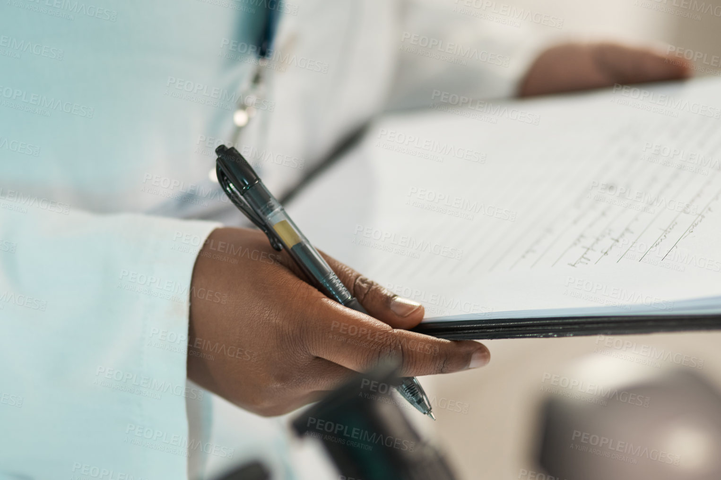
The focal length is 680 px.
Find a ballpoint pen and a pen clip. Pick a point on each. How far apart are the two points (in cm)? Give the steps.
Ballpoint pen: pixel (292, 244), depth ≈ 26.5 cm
Pen clip: pixel (245, 207), depth ≈ 27.3 cm
Difference across the image ≈ 2.5 cm
Depth difference = 27.3 − 26.5 = 0.8 cm
Straight-line distance = √(difference across the image² + depth difference²) = √(2.5² + 0.8²) = 2.6 cm
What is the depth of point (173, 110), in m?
0.35
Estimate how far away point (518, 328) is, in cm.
22.8
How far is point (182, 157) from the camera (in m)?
0.36
